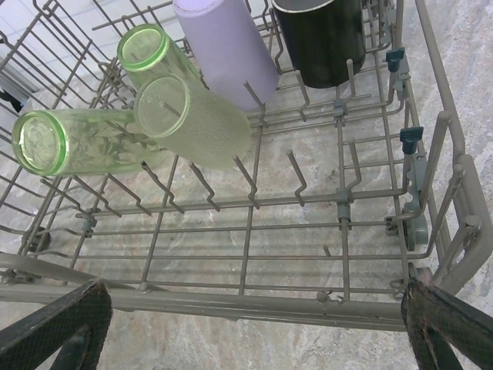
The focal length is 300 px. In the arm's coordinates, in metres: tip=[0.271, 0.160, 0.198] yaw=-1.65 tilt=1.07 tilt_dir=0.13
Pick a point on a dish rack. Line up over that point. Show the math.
Dish rack: at (286, 200)
Going straight down, the gripper lands at: (287, 315)
Gap right in the picture ≈ -0.028 m
Gap up in the picture ≈ 0.131 m
Picture right, in the arm's axes = (cos(yaw), sin(yaw)) = (cos(-1.65), sin(-1.65)) = (-0.079, -0.997)
Picture up, in the arm's axes = (-sin(yaw), cos(yaw)) = (0.997, -0.079)
Move = gap right * picture right + gap up * picture up = -0.028 * (-0.079, -0.997) + 0.131 * (0.997, -0.079) = (0.133, 0.018) m
Goal = tip + move = (0.271, 0.160) + (0.133, 0.018) = (0.404, 0.178) m
Distance to move = sqrt(0.133^2 + 0.018^2) = 0.134 m
Lined up before moving (within 0.02 m)? 0.134 >= 0.02, so no
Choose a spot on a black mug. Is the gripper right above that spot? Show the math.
Black mug: at (322, 31)
Going straight down, the gripper lands at: (287, 315)
Gap right in the picture ≈ 0.040 m
Gap up in the picture ≈ 0.243 m
Picture right, in the arm's axes = (cos(yaw), sin(yaw)) = (cos(-1.65), sin(-1.65)) = (-0.079, -0.997)
Picture up, in the arm's axes = (-sin(yaw), cos(yaw)) = (0.997, -0.079)
Move = gap right * picture right + gap up * picture up = 0.040 * (-0.079, -0.997) + 0.243 * (0.997, -0.079) = (0.239, -0.059) m
Goal = tip + move = (0.271, 0.160) + (0.239, -0.059) = (0.510, 0.101) m
Distance to move = sqrt(0.239^2 + (-0.059)^2) = 0.246 m
Lined up (within 0.02 m)? 0.246 >= 0.02, so no
